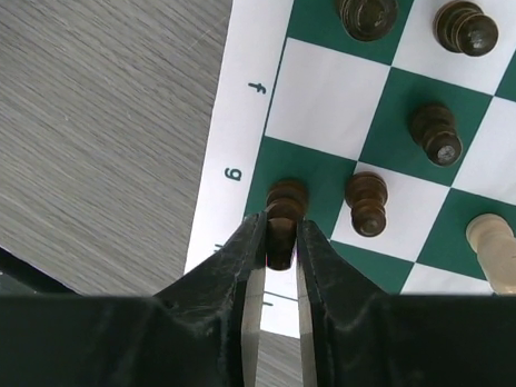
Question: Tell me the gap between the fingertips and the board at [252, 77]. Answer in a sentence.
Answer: The board at [252, 77] is located 0.054 metres from the end effector's fingertips.

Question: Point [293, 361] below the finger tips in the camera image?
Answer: Yes.

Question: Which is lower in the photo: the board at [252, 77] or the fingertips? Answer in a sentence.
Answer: In the photo, the fingertips appear lower than the board at [252, 77].

